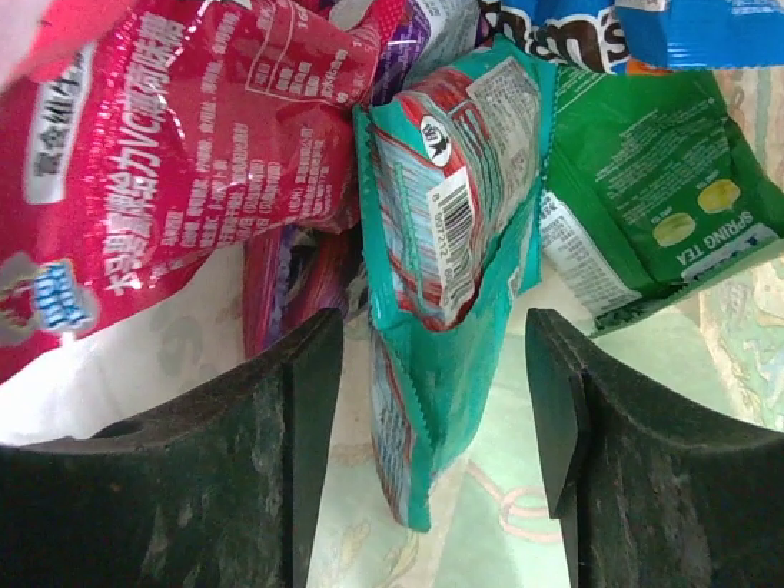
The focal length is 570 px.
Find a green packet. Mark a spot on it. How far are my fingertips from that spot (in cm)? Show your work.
Where the fingertips would meet: at (434, 316), depth ≈ 14.9 cm
Green packet: at (660, 205), depth ≈ 23.7 cm
Forward = object depth - fingertip depth = 23.7 - 14.9 = 8.8 cm
Right of the fingertips ≈ 9.1 cm
Down from the fingertips ≈ -3.6 cm
Distance = √(forward² + right² + down²) = √(8.8² + 9.1² + (-3.6)²) = 13.2 cm
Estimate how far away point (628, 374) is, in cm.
9.6
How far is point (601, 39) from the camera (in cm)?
17.3
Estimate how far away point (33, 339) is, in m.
0.088
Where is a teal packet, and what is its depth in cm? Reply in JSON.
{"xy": [452, 155], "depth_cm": 13.5}
